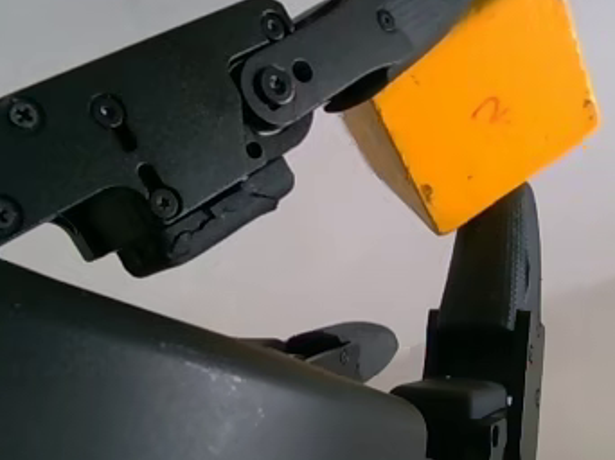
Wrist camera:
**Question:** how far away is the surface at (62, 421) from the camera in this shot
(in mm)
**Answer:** The distance from the camera to the surface at (62, 421) is 59 millimeters.

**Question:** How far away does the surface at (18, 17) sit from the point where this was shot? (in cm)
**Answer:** Measured from the camera, the surface at (18, 17) is 28.9 centimeters away.

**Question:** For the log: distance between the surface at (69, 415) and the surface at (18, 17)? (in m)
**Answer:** The distance of the surface at (69, 415) from the surface at (18, 17) is about 0.268 meters.

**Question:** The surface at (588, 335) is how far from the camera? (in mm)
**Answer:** From the lens, the surface at (588, 335) is about 685 millimeters away.

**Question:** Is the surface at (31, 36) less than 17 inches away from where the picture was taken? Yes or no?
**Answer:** Yes.

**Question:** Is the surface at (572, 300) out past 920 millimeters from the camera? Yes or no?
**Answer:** No.

